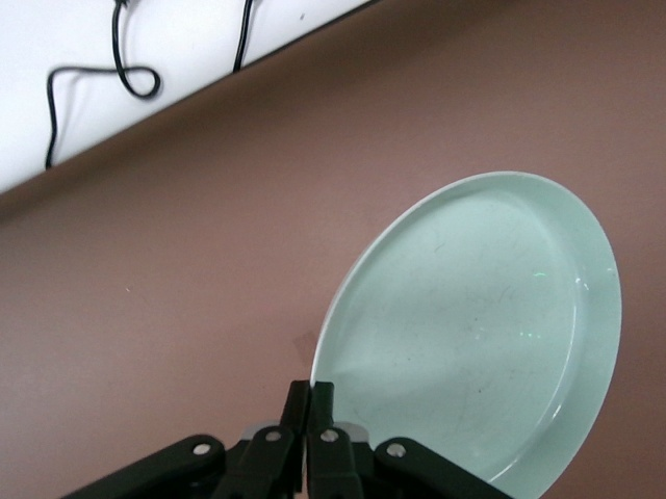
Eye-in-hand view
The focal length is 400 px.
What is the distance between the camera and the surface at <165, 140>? 414 mm
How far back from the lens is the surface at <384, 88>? 362 mm
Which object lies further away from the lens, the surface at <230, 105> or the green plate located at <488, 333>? The surface at <230, 105>
